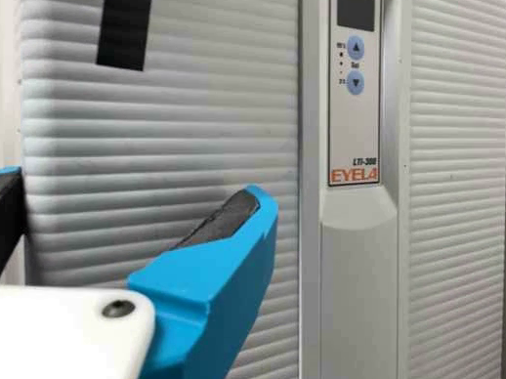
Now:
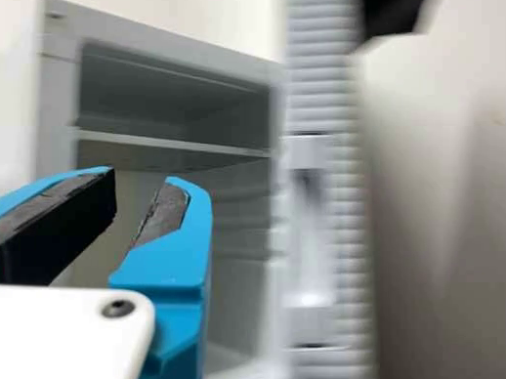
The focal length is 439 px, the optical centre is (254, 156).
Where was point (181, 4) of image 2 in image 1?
out of view
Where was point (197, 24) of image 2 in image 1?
out of view
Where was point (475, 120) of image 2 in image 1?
out of view
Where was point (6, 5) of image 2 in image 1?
out of view
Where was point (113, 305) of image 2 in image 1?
on the gripper
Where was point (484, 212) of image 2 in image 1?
out of view
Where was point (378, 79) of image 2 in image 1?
out of view
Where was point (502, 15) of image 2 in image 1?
out of view
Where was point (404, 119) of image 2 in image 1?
out of view
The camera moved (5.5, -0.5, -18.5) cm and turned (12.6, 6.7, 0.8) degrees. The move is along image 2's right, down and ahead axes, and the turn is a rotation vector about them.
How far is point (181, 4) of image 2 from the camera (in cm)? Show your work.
Same point in image 1: out of view, so can't triangulate
Estimated depth ≈ 54.8 cm
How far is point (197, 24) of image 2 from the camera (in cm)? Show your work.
Same point in image 1: out of view, so can't triangulate
Estimated depth ≈ 55.4 cm
